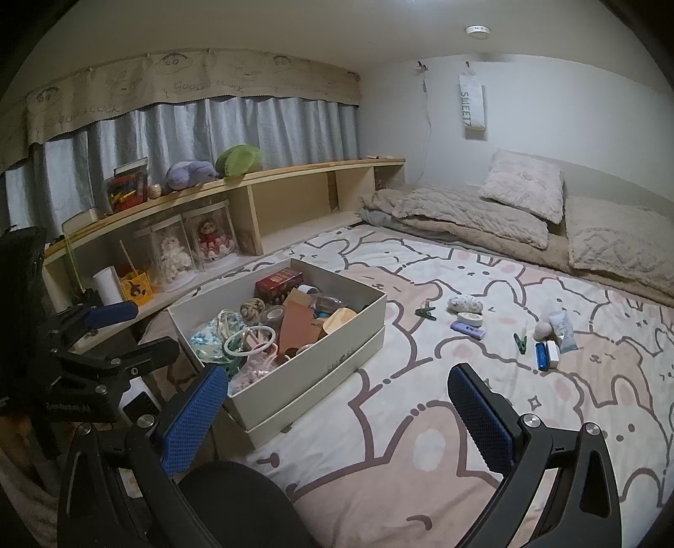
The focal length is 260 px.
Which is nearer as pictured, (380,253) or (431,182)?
(380,253)

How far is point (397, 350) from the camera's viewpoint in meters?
0.47

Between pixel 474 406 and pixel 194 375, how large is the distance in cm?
47.3

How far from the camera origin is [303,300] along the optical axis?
49.8 cm

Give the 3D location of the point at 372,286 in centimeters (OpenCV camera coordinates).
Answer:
(9.1, -1.2, 71.2)

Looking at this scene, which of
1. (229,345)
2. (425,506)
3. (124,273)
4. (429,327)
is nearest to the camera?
(425,506)

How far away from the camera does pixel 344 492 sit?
0.798 feet

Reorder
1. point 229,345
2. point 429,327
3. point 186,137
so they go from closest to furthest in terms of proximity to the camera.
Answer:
point 229,345
point 429,327
point 186,137

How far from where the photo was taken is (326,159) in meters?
1.33

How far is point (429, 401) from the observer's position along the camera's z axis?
354 millimetres

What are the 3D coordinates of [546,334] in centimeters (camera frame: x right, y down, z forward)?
(43.7, 9.4, 41.7)

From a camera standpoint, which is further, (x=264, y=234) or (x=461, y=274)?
(x=264, y=234)

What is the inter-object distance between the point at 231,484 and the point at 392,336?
398 mm

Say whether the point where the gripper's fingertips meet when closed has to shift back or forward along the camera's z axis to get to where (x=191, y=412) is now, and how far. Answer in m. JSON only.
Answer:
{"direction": "back", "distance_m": 0.052}

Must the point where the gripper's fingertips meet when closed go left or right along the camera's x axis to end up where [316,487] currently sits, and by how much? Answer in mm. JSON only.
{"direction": "left", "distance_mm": 29}

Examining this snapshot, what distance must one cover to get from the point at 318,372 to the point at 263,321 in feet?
0.47

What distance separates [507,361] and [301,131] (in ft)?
4.37

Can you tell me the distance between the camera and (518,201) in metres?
0.84

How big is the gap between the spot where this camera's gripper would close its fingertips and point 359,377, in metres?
0.31

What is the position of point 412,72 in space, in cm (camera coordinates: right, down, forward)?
(41.8, -124.3, 105.6)

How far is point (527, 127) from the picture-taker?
0.83 meters

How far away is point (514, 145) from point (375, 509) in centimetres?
146.0

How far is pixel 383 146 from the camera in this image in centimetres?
143.4

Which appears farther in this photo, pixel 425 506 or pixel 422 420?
pixel 422 420

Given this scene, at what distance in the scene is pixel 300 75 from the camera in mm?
1003

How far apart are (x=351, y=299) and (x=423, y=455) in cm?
31.2

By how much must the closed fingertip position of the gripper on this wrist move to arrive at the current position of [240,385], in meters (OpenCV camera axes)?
(-0.130, 0.087, 0.179)
